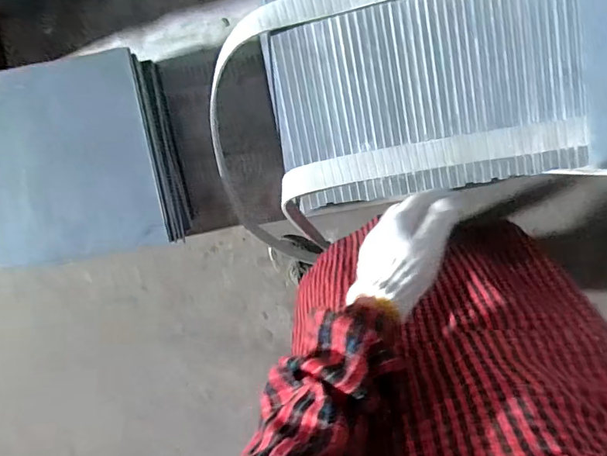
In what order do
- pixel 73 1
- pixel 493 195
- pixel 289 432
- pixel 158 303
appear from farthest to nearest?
pixel 158 303 → pixel 493 195 → pixel 73 1 → pixel 289 432

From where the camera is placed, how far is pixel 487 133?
56.7 cm

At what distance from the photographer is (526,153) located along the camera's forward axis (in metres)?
0.57

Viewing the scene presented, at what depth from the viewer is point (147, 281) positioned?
45.66 inches

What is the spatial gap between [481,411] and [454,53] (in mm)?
427

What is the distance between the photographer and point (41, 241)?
0.74 meters

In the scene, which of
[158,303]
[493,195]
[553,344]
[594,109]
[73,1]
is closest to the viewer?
[553,344]

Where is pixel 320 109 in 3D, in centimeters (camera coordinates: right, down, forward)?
(2.2, -15.2, 58.2)

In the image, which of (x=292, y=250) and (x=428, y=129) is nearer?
(x=428, y=129)

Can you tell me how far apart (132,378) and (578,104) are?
4.261ft

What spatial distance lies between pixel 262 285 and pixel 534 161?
74.7 centimetres

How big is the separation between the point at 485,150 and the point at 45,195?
65.5 cm

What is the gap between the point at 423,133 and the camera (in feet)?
1.88

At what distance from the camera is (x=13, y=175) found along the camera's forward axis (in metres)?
0.71

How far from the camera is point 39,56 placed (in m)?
0.85

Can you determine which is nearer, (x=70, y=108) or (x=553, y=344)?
(x=553, y=344)

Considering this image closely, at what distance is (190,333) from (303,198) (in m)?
0.80

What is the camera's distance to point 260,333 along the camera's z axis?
1.20 metres

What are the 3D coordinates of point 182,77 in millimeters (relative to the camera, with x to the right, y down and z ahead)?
(-227, -283, 856)

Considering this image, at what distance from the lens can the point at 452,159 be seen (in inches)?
22.22

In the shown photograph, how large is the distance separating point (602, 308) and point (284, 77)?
0.99 meters

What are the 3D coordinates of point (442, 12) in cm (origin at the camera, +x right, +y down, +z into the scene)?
(17.1, -26.4, 55.0)

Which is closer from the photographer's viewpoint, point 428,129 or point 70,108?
point 428,129
